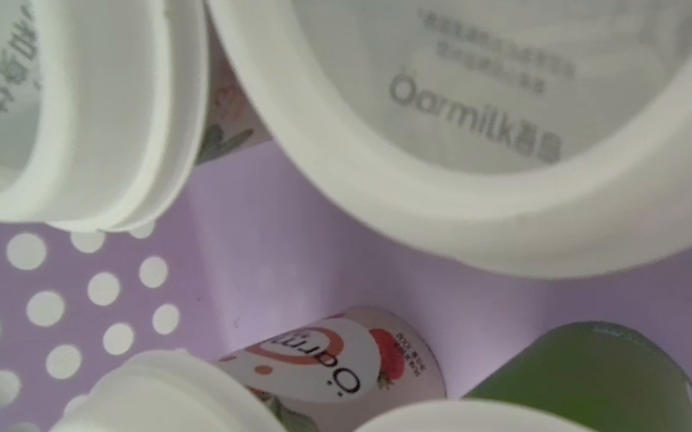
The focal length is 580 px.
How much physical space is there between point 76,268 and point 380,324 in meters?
0.084

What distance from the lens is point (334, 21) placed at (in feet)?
0.224

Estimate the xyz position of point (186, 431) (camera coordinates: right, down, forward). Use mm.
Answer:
(-28, 37, 111)

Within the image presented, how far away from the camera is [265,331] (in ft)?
0.670

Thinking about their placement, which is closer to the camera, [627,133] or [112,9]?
[627,133]

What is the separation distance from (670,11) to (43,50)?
0.081 meters

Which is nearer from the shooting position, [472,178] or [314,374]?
[472,178]

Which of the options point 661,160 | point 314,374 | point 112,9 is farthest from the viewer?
point 314,374

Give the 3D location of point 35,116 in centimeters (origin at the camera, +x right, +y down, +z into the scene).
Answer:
(-4.8, -1.4, 11.5)

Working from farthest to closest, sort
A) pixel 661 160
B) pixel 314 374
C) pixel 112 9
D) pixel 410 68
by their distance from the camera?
1. pixel 314 374
2. pixel 112 9
3. pixel 410 68
4. pixel 661 160

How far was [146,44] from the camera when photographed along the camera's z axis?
0.318 feet

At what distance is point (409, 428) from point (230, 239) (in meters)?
0.140

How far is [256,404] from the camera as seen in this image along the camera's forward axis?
11.6 centimetres

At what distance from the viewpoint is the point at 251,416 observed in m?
0.114

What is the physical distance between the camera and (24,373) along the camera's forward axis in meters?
0.173

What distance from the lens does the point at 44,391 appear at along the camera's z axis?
176mm

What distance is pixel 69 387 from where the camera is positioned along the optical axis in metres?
0.180

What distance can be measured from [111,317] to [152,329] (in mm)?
13

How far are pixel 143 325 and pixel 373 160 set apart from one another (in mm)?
148

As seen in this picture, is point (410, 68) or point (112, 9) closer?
point (410, 68)

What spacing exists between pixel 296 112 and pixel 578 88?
31mm

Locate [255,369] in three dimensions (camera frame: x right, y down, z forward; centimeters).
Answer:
(-1.9, 3.2, 13.3)

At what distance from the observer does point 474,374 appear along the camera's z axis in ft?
0.509
